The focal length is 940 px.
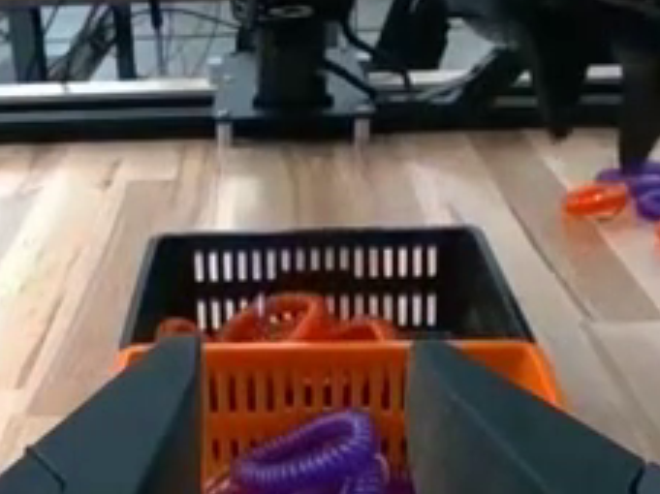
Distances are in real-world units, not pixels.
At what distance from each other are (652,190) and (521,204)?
0.277 ft

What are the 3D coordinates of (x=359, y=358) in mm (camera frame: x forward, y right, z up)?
(354, 10, -41)

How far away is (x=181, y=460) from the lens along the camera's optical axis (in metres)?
0.082

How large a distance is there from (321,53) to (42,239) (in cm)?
27.5

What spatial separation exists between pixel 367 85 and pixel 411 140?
60 mm

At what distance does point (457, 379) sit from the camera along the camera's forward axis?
9.6 centimetres

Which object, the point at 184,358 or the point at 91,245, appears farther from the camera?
the point at 91,245

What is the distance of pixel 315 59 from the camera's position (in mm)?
743

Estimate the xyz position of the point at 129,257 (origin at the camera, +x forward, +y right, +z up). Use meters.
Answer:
(0.570, -0.124, -0.006)

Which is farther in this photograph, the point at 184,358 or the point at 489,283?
the point at 489,283

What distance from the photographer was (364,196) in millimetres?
661

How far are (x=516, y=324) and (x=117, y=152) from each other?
0.474 metres

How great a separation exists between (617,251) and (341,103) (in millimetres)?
288

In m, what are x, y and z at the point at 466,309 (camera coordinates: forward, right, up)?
(0.450, 0.062, -0.029)

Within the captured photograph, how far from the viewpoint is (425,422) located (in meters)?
0.101

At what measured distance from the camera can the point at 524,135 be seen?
0.788 metres

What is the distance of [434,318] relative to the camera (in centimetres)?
46.9

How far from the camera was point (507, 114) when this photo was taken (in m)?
0.802

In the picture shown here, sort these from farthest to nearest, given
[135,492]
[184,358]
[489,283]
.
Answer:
[489,283] → [184,358] → [135,492]

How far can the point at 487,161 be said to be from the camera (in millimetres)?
728

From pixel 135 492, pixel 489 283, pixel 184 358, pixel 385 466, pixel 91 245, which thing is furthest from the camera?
pixel 91 245

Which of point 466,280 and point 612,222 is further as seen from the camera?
point 612,222

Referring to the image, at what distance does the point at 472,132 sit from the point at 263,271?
0.386 metres
